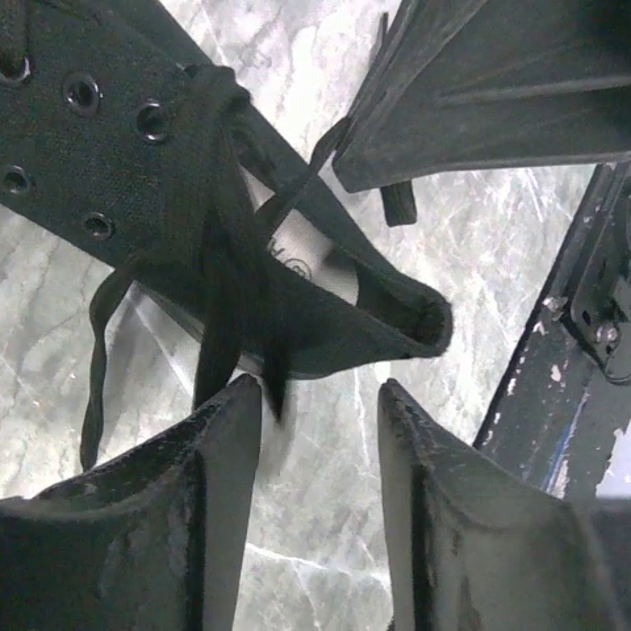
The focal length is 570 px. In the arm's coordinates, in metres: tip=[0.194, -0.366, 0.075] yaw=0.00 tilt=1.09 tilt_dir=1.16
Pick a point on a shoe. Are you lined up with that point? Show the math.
Shoe: pixel (58, 99)
Going straight down, the gripper lands at: (210, 375)
Error right in the image ≈ -0.063 m
Error up in the image ≈ 0.065 m
Image right, in the arm's axes = (cos(yaw), sin(yaw)) = (cos(0.00), sin(0.00)) = (1.000, 0.000)
Image up, in the arm's axes = (-sin(yaw), cos(yaw)) = (0.000, 1.000)
Move = error right × image right + error up × image up = -0.063 × (1.000, 0.000) + 0.065 × (0.000, 1.000) = (-0.063, 0.065) m
New position = tip + move = (0.194, -0.366) + (-0.063, 0.065) = (0.131, -0.301) m
Distance to move = √((-0.063)² + 0.065²) = 0.091 m
Lined up (within 0.02 m)? 0.091 ≥ 0.02, so no
